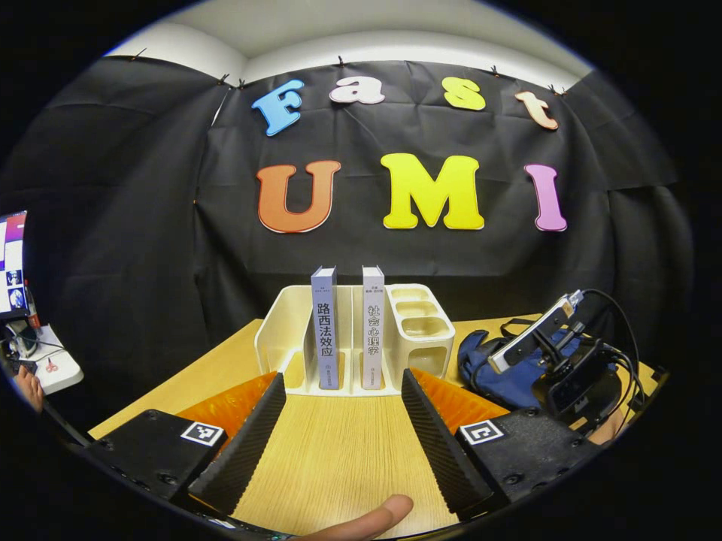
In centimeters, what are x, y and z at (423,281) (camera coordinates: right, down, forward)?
(19.3, 3.8, 72.0)

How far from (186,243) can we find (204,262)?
109mm

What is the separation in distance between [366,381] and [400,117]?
35.64 inches

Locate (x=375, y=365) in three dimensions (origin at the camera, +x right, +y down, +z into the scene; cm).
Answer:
(2.7, 18.5, 37.8)

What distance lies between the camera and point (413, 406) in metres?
0.112

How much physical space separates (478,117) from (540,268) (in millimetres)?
677

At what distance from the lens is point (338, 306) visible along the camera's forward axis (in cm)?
53.2

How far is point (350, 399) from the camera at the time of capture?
1.142 feet

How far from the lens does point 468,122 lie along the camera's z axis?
0.655 m

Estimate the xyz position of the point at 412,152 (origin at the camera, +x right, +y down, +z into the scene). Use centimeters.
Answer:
(17.6, -44.4, 69.2)

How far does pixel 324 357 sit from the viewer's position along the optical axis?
370mm

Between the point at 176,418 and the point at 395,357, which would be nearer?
the point at 176,418

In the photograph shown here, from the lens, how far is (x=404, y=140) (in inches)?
27.13

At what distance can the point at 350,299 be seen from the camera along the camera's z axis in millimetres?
531

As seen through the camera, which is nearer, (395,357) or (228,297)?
(395,357)

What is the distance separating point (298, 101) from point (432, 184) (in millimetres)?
642

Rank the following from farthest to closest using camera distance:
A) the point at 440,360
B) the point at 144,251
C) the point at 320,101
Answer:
the point at 320,101
the point at 144,251
the point at 440,360

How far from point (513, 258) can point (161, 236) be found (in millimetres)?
1183

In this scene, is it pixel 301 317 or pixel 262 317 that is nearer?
pixel 301 317

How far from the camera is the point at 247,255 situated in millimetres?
736

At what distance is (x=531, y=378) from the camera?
32.2 cm

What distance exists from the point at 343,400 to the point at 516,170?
918mm

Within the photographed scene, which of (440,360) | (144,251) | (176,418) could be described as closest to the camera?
(176,418)
